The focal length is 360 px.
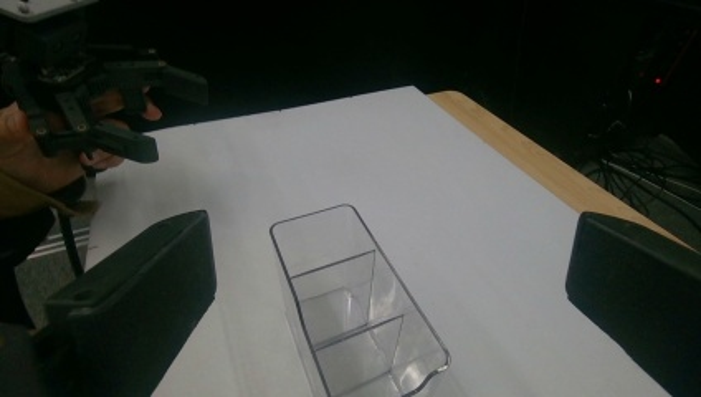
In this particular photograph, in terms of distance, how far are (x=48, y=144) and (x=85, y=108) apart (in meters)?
0.043

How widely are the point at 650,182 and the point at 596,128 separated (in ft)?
1.228

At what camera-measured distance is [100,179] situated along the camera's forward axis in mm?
430

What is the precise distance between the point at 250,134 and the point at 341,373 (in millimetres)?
362

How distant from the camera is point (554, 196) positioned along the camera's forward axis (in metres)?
0.439

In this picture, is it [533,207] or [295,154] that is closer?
[533,207]

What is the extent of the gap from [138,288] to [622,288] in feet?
0.310

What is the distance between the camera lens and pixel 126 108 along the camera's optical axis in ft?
1.127

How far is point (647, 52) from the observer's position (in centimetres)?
166.1

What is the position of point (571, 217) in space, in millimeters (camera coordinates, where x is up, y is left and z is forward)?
(-22, -254, 411)

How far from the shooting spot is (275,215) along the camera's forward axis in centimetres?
39.8

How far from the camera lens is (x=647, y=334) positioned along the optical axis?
7.0 cm

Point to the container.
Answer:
(356, 298)

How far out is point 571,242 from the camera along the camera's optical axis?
1.254ft

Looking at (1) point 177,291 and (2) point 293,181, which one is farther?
(2) point 293,181

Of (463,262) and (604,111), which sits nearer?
(463,262)

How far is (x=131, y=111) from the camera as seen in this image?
1.140 feet

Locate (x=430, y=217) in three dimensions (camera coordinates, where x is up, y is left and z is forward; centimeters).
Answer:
(-2.2, -9.1, 40.5)
